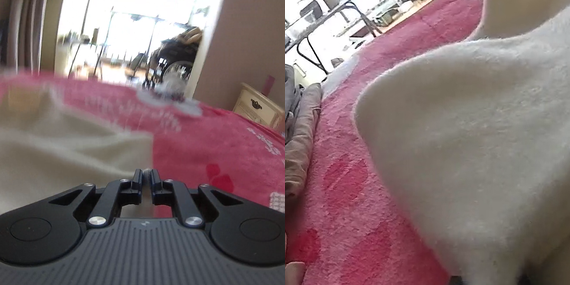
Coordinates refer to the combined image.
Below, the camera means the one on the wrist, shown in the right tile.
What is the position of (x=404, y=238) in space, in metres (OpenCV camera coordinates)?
(-0.014, 0.055, 0.223)

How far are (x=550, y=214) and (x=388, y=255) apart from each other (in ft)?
0.390

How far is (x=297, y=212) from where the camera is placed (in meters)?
0.329

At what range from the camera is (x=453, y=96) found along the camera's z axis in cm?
18.6

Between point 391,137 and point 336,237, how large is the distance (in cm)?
11.3

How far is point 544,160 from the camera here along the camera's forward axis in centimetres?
14.3

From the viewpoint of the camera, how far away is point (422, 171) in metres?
0.170

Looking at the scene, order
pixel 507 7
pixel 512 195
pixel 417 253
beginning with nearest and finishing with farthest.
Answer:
1. pixel 512 195
2. pixel 417 253
3. pixel 507 7

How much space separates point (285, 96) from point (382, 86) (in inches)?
10.60

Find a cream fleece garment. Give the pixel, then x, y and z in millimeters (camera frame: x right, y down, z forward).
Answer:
[536, 96], at (47, -21, 168)

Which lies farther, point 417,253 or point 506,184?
point 417,253

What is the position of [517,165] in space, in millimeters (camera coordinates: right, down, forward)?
(35, 9, 148)

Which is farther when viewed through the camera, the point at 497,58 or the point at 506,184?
the point at 497,58

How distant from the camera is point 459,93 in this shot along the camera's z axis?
18.6 centimetres

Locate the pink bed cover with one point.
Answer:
(373, 176)

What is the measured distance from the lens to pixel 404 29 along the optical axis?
527 millimetres

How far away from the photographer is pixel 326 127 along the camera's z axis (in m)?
0.426

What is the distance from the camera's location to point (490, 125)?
0.167 metres

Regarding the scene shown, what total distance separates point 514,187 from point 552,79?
6.0cm
